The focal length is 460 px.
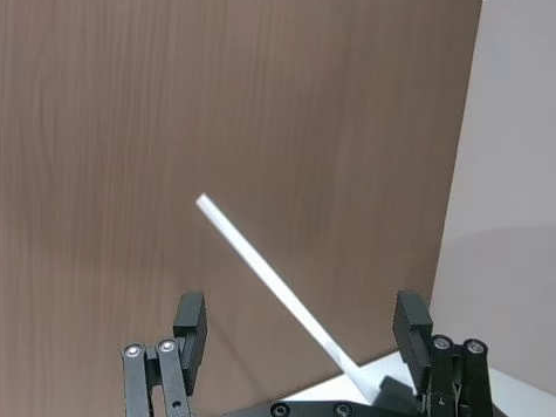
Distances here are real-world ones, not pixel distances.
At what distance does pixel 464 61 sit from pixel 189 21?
0.505 meters

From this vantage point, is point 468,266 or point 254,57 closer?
point 254,57

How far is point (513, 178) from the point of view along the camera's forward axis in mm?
692

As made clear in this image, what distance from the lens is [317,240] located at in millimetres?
601

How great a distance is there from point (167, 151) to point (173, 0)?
13.5 cm

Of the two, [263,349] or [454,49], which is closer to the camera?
[263,349]

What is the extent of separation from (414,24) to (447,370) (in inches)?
23.42

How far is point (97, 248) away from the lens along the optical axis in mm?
410

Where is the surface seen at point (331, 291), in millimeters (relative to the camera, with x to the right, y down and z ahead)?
(75, 115, 640)

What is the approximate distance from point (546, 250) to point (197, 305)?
25.43 inches

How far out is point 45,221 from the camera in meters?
0.376

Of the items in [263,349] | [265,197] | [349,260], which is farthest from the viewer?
[349,260]

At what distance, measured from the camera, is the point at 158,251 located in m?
0.451

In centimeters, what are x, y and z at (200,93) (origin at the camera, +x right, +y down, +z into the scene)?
(-7.5, -11.2, 44.8)

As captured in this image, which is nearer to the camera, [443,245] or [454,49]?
[454,49]

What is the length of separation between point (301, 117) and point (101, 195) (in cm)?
24.6

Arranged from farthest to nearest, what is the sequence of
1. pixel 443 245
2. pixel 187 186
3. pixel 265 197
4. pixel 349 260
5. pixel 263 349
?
pixel 443 245
pixel 349 260
pixel 263 349
pixel 265 197
pixel 187 186

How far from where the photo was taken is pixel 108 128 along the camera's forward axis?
1.299 feet

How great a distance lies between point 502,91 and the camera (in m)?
0.694

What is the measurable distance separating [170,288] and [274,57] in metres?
0.267

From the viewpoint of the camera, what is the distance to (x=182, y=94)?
0.435 meters

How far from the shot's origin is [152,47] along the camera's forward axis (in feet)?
1.338

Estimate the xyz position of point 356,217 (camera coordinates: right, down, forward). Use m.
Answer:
(0.110, 0.012, 0.646)
